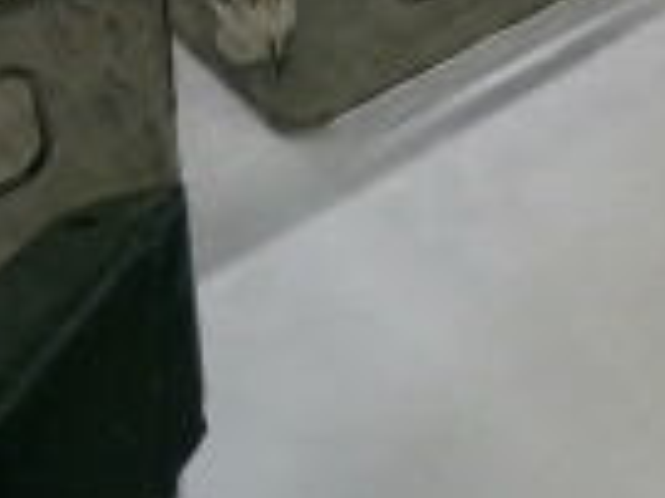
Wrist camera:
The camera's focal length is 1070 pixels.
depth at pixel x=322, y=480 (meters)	0.227
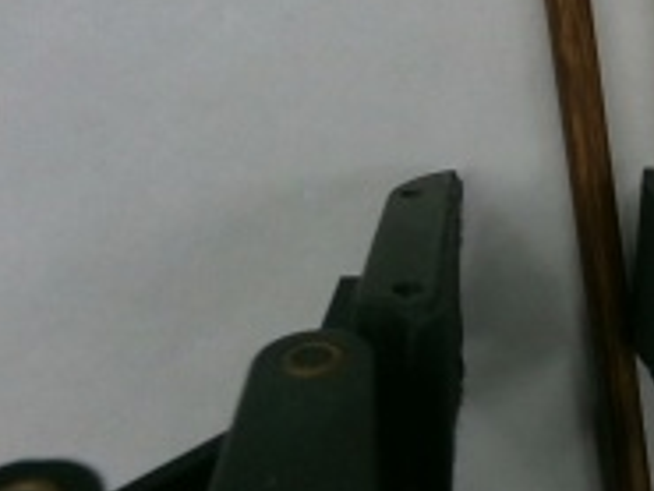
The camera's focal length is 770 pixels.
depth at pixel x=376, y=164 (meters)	0.109
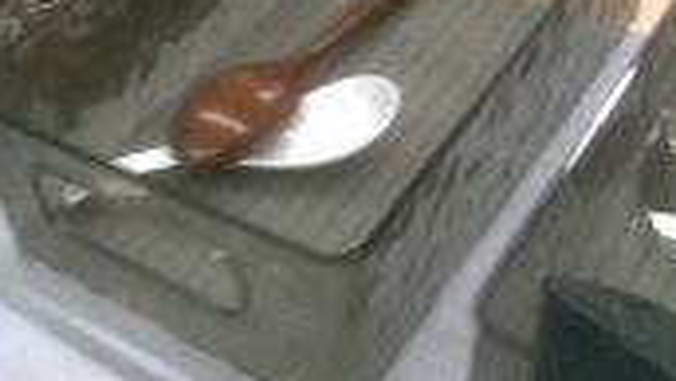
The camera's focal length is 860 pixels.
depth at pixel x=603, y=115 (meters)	0.247
